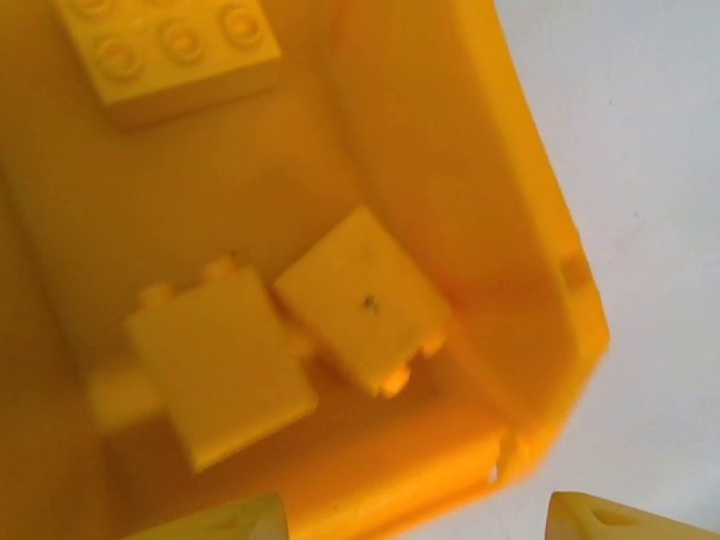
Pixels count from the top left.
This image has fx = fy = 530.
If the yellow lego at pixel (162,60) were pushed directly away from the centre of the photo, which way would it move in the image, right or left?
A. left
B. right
A
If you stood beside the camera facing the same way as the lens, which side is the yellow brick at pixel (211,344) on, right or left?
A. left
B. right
A
